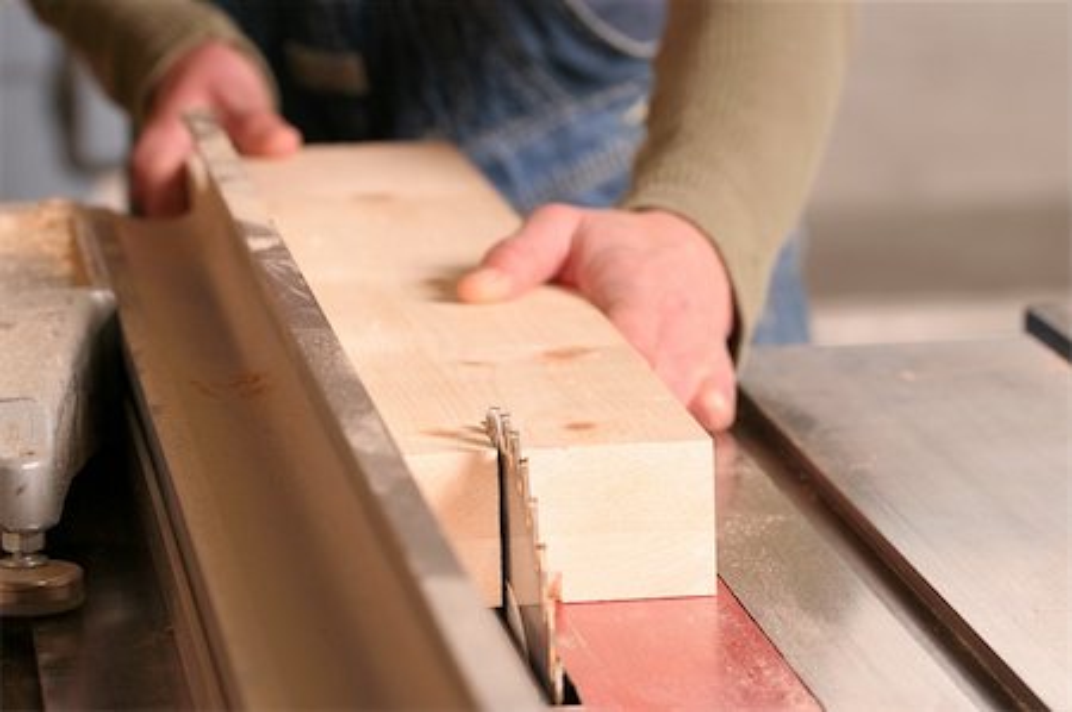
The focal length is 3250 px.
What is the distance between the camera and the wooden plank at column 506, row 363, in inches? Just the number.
39.7
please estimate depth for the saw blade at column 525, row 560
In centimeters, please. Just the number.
91.1
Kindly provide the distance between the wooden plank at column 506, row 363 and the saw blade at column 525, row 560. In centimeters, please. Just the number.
11.2
